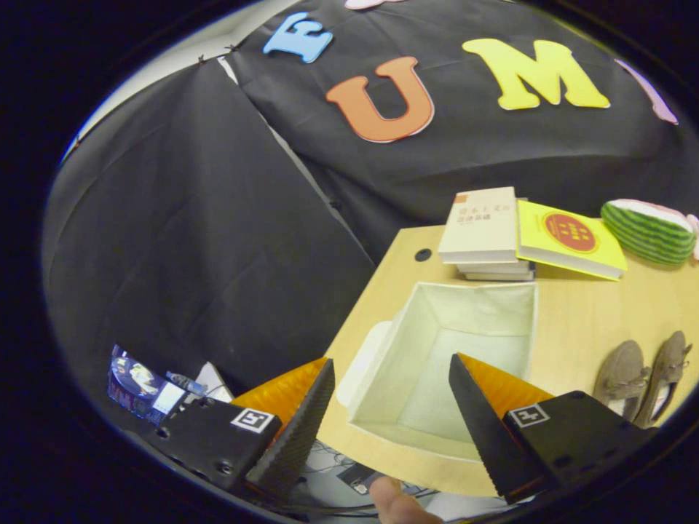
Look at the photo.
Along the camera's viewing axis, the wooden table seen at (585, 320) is 10.5 inches out.
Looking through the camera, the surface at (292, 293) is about 36.9 inches away.
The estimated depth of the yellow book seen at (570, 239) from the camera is 13.2 inches.
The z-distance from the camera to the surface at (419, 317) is 14.9 inches.
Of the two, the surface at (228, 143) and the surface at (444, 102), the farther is the surface at (228, 143).
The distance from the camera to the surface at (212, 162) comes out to 29.4 inches.
